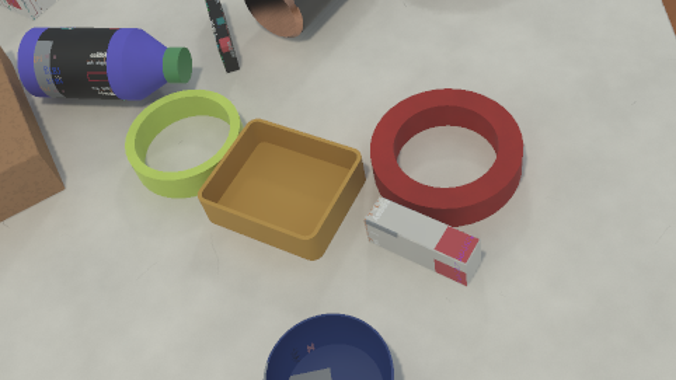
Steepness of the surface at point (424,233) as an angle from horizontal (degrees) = 0
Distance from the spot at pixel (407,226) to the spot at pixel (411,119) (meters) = 0.10
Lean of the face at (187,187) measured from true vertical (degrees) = 0
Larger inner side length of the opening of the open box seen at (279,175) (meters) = 0.09
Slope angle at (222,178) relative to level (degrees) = 89
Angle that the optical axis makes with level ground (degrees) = 54
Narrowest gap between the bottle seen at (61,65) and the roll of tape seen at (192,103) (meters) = 0.01
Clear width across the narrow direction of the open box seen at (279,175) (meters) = 0.08
